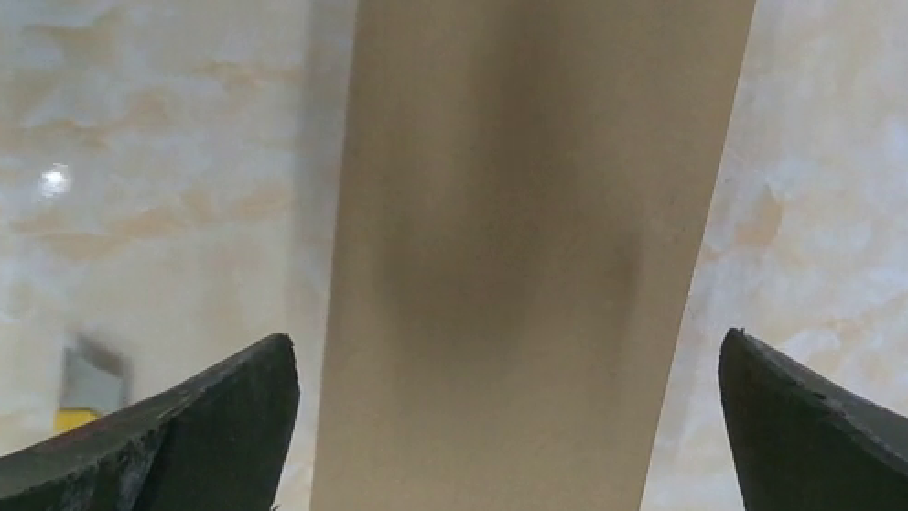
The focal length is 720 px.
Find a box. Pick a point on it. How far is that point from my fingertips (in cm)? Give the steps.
Where the fingertips would meet: at (510, 349), depth: about 14.9 cm
Box: at (555, 24), depth: about 16.6 cm
Ahead = object depth - fingertip depth = 16.6 - 14.9 = 1.7 cm
Right of the fingertips: about 1.0 cm
Down from the fingertips: about -7.3 cm
Total distance = sqrt(ahead^2 + right^2 + down^2) = sqrt(1.7^2 + 1.0^2 + (-7.3)^2) = 7.6 cm
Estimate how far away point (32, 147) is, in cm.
21.0
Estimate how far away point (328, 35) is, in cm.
21.1
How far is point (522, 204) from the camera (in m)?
0.176
